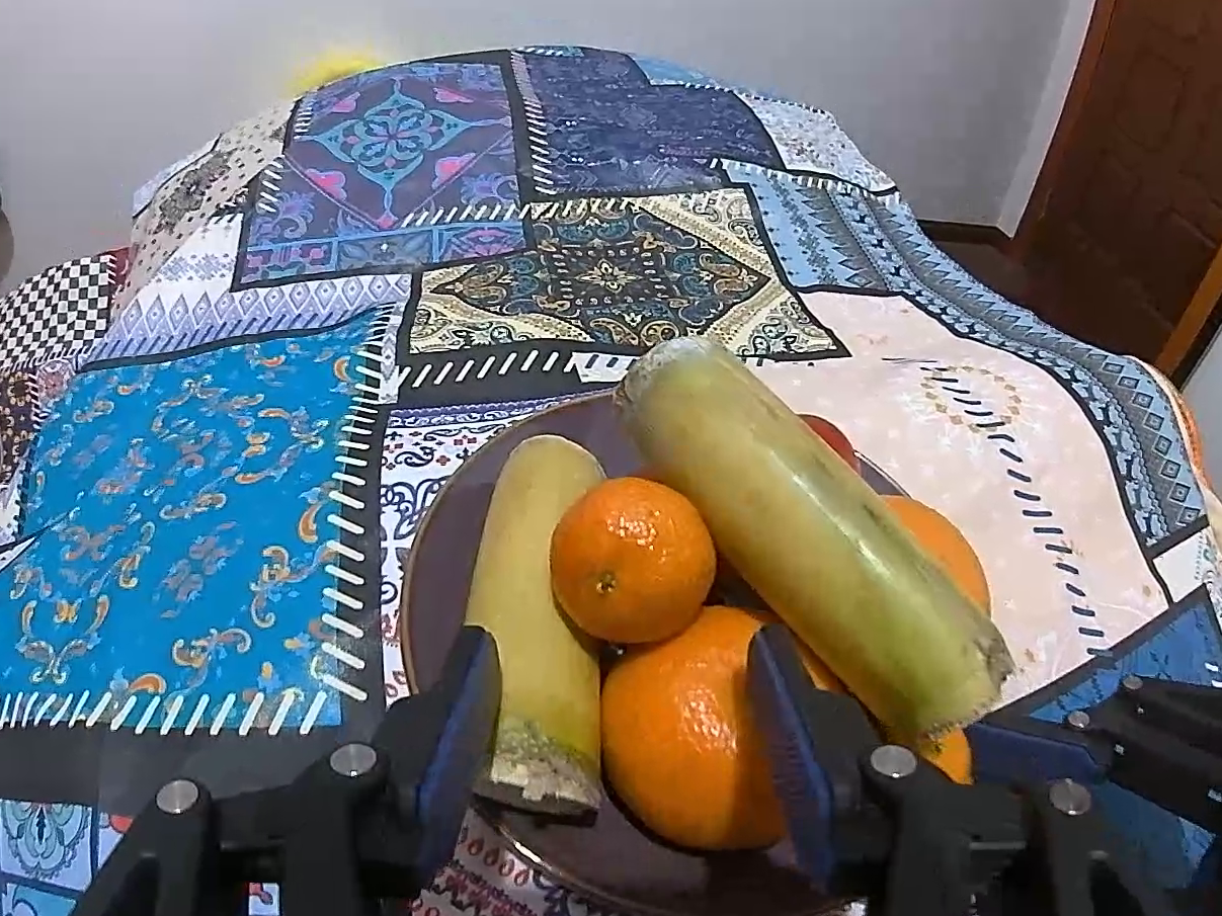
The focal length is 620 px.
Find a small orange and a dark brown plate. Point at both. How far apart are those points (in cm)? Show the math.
Small orange: pixel (633, 549), depth ~ 13.0 cm
Dark brown plate: pixel (616, 864), depth ~ 13.2 cm
Gap in the image plane ~ 8.0 cm
Depth gap = 13.2 - 13.0 = 0.2 cm
Total distance = sqrt(gap in the image plane**2 + depth gap**2) = sqrt(8.0**2 + 0.2**2) = 8.0 cm
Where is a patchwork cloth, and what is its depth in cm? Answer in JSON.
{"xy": [155, 512], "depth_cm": 19.6}
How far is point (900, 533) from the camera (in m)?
0.126
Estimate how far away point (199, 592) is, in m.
0.175
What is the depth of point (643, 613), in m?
0.133
